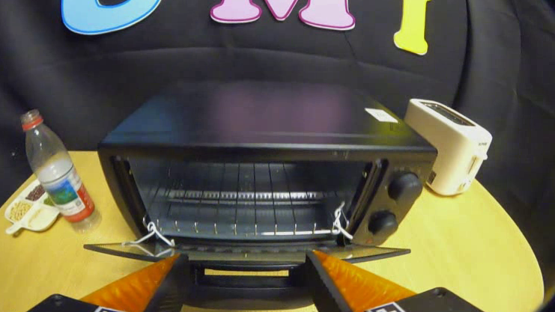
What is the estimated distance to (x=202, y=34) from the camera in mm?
471

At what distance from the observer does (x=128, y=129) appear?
193 millimetres

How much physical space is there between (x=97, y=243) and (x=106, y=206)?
89 mm

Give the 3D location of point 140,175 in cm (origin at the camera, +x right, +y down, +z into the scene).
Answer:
(-13.8, 2.3, 22.0)

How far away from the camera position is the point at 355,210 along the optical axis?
10.22 inches

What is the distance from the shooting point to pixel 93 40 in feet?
1.308

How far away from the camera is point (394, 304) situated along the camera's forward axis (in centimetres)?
7.0

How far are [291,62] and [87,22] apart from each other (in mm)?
528

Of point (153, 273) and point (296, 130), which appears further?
point (296, 130)

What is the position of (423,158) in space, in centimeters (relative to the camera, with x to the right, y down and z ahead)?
(14.4, 0.2, 21.0)

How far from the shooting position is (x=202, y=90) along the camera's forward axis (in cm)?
31.7

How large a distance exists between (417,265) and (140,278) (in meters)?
0.353

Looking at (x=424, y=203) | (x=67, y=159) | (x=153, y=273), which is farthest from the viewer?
(x=424, y=203)

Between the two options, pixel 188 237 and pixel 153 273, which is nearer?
pixel 153 273

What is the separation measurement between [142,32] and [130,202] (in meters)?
0.465

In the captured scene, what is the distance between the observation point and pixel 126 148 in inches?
6.81

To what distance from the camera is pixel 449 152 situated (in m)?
0.401

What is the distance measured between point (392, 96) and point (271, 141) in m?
0.626

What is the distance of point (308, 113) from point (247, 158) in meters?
0.103

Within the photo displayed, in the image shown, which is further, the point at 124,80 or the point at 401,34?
the point at 401,34

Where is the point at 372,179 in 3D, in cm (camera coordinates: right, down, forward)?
(9.5, 2.7, 23.0)

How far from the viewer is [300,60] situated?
554mm

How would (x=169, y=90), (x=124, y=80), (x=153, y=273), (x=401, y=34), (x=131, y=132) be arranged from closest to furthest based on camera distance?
1. (x=153, y=273)
2. (x=131, y=132)
3. (x=169, y=90)
4. (x=124, y=80)
5. (x=401, y=34)
